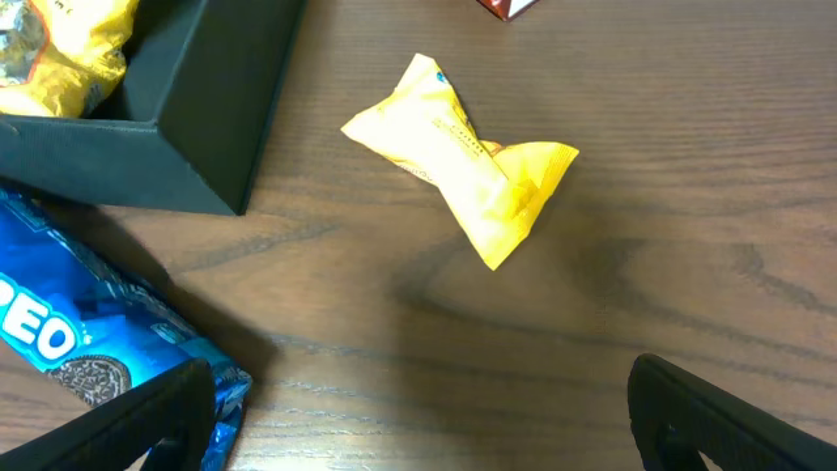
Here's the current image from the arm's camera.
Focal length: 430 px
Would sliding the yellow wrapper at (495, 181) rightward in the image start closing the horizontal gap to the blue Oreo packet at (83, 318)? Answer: No
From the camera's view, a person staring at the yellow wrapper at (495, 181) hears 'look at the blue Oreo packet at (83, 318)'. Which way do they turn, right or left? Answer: Left
